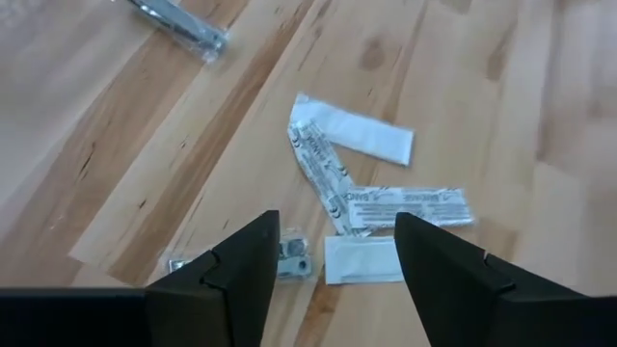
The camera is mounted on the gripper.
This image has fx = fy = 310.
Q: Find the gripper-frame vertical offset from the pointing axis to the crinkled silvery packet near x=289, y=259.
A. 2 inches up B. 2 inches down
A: B
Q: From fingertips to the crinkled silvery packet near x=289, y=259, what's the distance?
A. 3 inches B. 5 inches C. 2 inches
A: A
